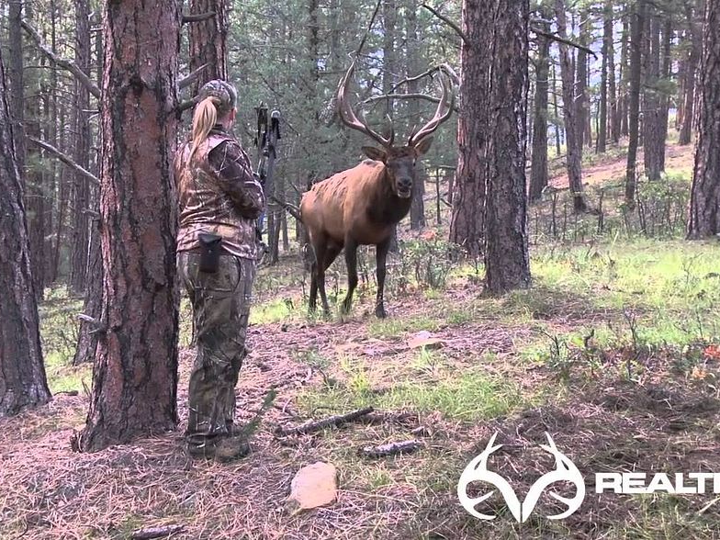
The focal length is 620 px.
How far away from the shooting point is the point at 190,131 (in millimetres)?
3875

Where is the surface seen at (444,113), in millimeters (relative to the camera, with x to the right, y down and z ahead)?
(1042, -1930, 7746)

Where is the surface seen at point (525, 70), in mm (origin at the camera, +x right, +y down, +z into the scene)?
(1946, -2353, 7452)

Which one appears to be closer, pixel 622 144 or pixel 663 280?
pixel 663 280

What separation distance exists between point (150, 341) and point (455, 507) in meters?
2.22

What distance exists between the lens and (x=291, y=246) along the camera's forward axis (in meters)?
28.9

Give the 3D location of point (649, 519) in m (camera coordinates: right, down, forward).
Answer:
(1.26, 1.09, 2.78)

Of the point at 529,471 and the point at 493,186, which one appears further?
the point at 493,186

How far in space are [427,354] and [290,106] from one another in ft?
36.1

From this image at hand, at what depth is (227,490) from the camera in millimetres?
3486

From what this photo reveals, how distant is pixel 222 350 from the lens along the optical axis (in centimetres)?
376

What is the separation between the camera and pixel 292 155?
50.6 ft

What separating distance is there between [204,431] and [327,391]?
1.32 metres

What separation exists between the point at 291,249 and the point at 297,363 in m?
20.0

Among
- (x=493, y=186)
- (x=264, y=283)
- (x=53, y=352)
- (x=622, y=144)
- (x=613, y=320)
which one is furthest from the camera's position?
(x=622, y=144)

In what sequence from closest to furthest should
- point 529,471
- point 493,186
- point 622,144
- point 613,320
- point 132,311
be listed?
1. point 529,471
2. point 132,311
3. point 613,320
4. point 493,186
5. point 622,144

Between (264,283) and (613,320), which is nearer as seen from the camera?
(613,320)

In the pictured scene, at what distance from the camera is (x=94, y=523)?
3354 mm

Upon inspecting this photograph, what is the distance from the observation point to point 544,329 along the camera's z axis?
20.0 feet

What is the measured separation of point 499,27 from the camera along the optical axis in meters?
7.37

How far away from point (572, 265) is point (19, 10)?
8885 millimetres

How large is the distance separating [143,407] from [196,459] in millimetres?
570

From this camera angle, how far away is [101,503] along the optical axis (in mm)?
3500
